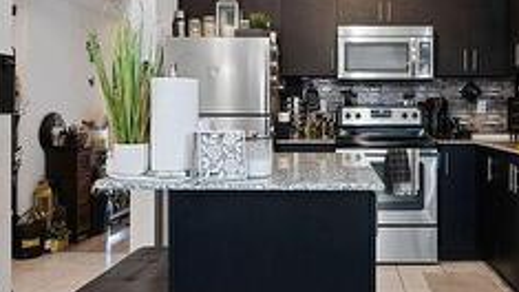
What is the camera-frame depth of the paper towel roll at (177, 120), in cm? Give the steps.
Opposite edges: (174, 76), (174, 176)
Real span parallel to the image plane ~ 30.1 cm
Apparent span = 176 - 76 = 100 px
Focal length ~ 610 px
Distance = focal length * real span / apparent span = 610 * 30.1 / 100 = 183.6 cm
